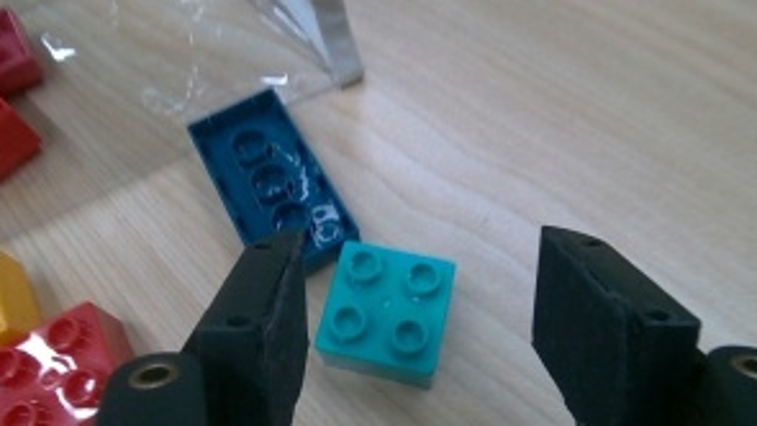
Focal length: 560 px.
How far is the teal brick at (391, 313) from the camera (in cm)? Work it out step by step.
Physical size ~ 3.1 cm
Opposite edges: (327, 297), (444, 326)
Size in the image = sqrt((444 - 327)**2 + (326 - 297)**2) = 121 px
Distance from the camera = focal length * physical size / size in the image = 560 * 3.1 / 121 = 14.3 cm
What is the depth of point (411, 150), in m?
0.190
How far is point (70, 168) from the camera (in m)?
0.194
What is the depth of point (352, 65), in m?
0.197
